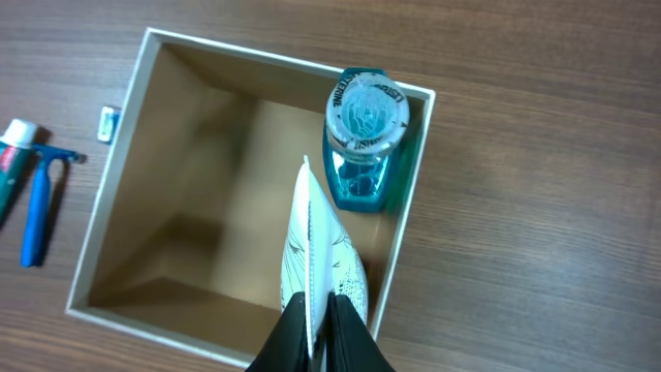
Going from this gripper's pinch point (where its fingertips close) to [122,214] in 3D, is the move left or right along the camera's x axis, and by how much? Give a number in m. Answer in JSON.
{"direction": "left", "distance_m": 0.141}

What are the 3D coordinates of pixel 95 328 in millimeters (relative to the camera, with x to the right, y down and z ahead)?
(-213, 131, 304)

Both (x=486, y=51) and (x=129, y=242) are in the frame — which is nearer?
(x=129, y=242)

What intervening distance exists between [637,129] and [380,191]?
0.920ft

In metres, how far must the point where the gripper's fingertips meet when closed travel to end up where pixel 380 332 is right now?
0.22

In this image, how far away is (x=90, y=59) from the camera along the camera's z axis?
1.057 ft

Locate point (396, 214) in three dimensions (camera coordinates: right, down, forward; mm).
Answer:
(44, 19, 214)

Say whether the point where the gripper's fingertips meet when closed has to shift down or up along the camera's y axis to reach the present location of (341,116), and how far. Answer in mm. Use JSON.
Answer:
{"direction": "up", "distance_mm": 60}

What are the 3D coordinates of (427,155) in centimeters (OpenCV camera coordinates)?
(8.9, -2.6, 29.9)

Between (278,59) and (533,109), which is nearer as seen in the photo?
(278,59)

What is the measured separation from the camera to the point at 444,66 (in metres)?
0.30

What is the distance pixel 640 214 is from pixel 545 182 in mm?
83

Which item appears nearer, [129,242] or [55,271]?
[129,242]

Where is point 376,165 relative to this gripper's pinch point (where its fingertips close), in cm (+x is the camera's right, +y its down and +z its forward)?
(2.4, -4.4, 6.7)

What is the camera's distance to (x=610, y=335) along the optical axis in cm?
28.0

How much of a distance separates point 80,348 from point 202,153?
8.30 inches

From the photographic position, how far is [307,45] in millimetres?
312

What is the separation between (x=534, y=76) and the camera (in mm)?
298

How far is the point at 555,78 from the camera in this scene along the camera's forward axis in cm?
29.7

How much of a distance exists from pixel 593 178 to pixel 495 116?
0.10 m

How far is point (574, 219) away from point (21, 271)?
0.51 metres

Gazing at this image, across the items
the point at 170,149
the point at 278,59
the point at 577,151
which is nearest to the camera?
the point at 278,59

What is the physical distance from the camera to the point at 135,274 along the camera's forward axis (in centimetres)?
26.5

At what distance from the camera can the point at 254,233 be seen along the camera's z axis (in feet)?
0.99

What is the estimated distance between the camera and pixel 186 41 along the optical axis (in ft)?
0.69

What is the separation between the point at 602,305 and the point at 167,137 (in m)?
0.39

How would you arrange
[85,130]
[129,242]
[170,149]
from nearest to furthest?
[129,242], [170,149], [85,130]
